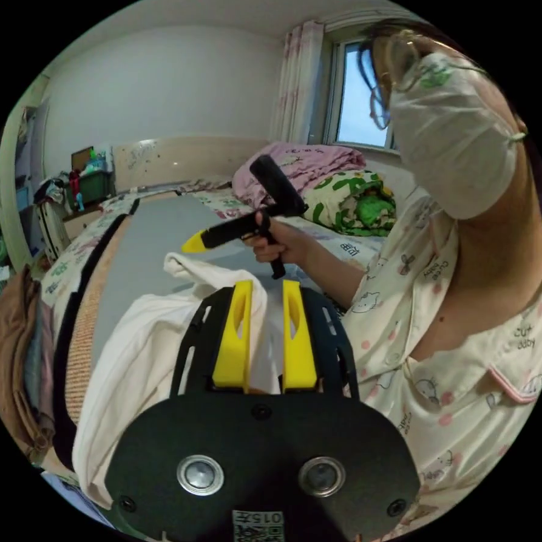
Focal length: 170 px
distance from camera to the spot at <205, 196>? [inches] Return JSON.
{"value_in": 63.5}
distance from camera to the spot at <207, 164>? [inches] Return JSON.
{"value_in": 93.9}
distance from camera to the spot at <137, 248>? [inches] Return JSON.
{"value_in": 23.3}
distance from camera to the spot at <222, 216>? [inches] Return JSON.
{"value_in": 41.3}
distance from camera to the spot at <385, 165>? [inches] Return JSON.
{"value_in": 55.1}
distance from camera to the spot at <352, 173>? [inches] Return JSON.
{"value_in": 44.2}
